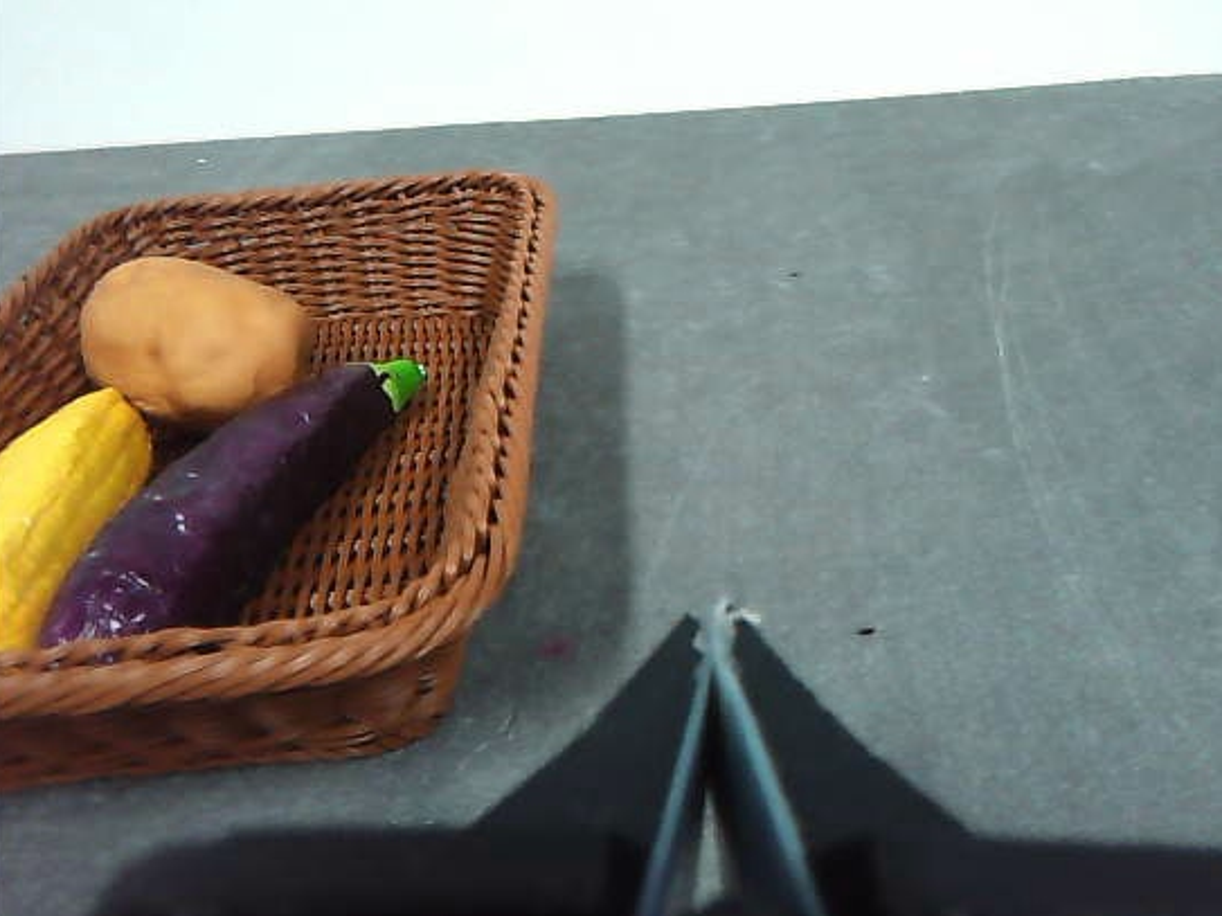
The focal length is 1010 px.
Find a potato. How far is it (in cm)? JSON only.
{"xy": [199, 343], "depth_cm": 32.9}
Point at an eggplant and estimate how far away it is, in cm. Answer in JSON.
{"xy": [194, 545], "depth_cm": 26.6}
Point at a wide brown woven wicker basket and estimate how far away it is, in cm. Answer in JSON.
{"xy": [424, 266], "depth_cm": 45.0}
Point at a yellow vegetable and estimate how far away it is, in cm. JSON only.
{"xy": [59, 480], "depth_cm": 28.8}
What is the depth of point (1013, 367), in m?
0.41
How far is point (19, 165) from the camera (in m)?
0.69
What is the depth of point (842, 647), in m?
0.29
